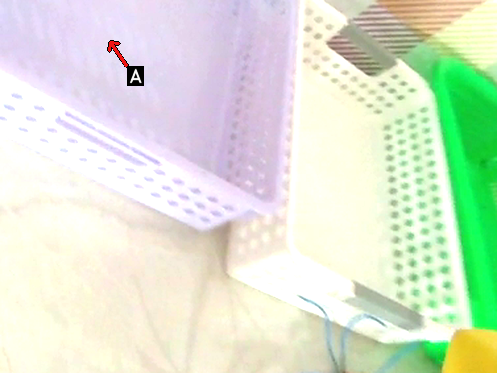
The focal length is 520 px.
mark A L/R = left
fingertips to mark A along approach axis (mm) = 375
